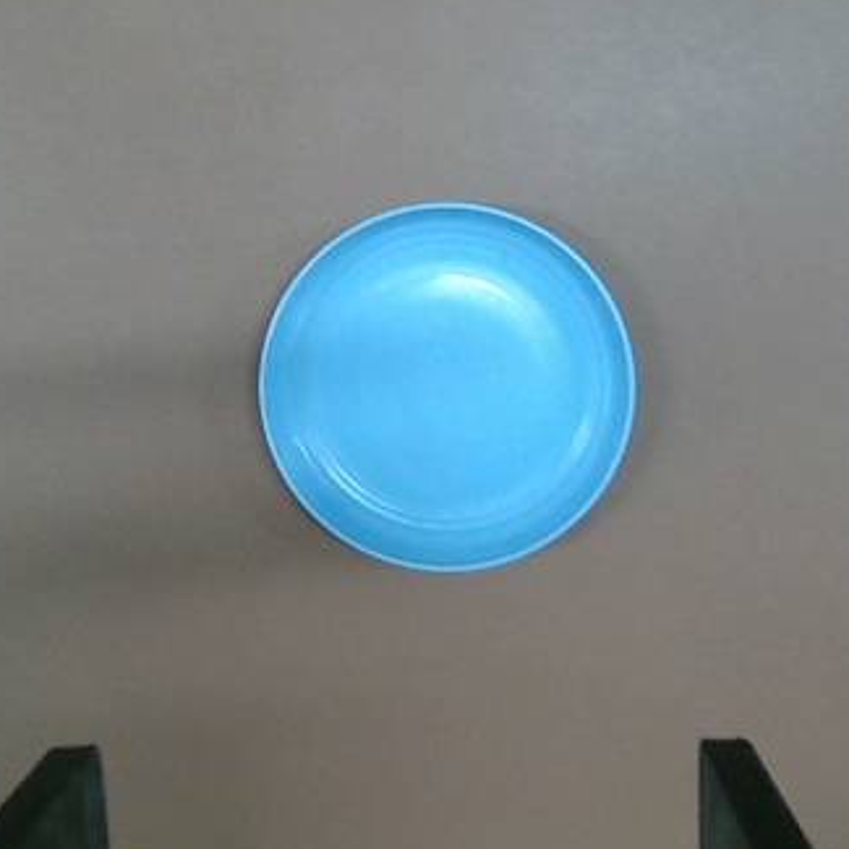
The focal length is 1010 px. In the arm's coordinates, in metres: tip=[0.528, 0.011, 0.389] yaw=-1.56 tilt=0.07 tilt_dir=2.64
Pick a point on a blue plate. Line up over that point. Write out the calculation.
Blue plate: at (445, 356)
Spot straight below the gripper: (466, 373)
Gap right in the picture ≈ -0.011 m
Gap up in the picture ≈ 0.009 m
Picture right, in the arm's axes = (cos(yaw), sin(yaw)) = (cos(-1.56), sin(-1.56)) = (0.011, -1.000)
Picture up, in the arm's axes = (-sin(yaw), cos(yaw)) = (1.000, 0.011)
Move = gap right × picture right + gap up × picture up = -0.011 × (0.011, -1.000) + 0.009 × (1.000, 0.011) = (0.009, 0.011) m
New position = tip + move = (0.528, 0.011) + (0.009, 0.011) = (0.537, 0.022) m
Length of the move = √(0.009² + 0.011²) = 0.014 m
Lined up already (within 0.02 m)? 0.014 < 0.02, so yes
